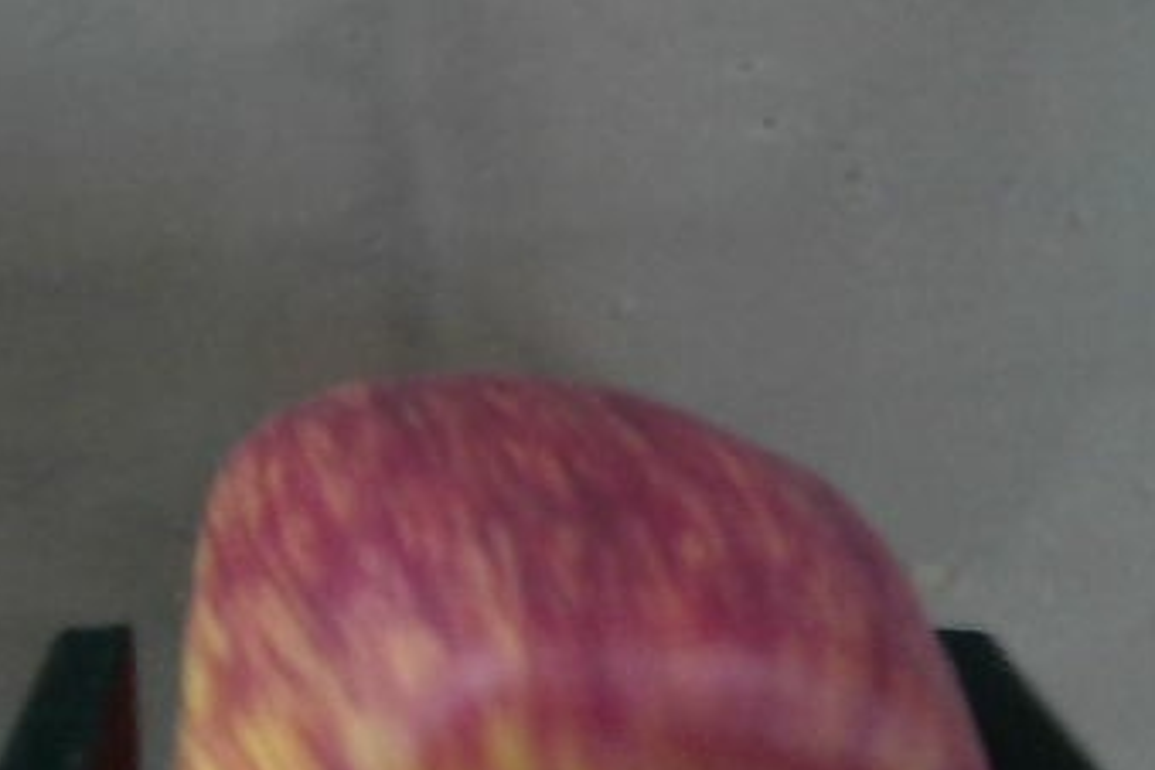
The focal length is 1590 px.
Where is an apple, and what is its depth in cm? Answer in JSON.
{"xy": [570, 703], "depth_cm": 10.4}
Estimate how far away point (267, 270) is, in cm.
16.0
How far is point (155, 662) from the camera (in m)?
0.171
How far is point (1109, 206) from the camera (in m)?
0.156
